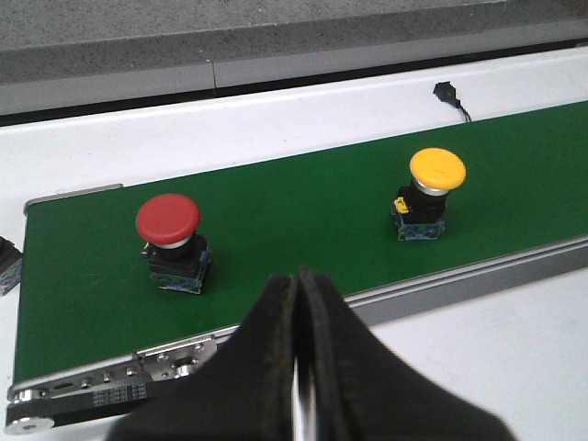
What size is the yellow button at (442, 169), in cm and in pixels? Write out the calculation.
Real span ≈ 3.8 cm
Edge pixels: (410, 163), (464, 174)
Span in the image = √((464 − 410)² + (174 − 163)²) = 55 px
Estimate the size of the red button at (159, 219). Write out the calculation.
Real span ≈ 3.8 cm
Edge pixels: (137, 219), (199, 219)
Span in the image = 199 − 137 = 62 px
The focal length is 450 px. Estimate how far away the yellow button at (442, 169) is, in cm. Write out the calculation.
Distance = focal length × real span ÷ span in the image = 450 × 3.8 ÷ 55 = 31.1 cm
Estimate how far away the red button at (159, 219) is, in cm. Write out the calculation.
Distance = focal length × real span ÷ span in the image = 450 × 3.8 ÷ 62 = 27.6 cm
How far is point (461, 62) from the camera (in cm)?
64.7
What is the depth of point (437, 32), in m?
0.576
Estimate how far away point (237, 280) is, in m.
0.341
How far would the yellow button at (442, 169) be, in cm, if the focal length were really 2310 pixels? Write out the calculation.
Distance = focal length × real span ÷ span in the image = 2310 × 3.8 ÷ 55 = 159.6 cm
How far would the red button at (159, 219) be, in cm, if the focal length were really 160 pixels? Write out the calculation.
Distance = focal length × real span ÷ span in the image = 160 × 3.8 ÷ 62 = 9.8 cm
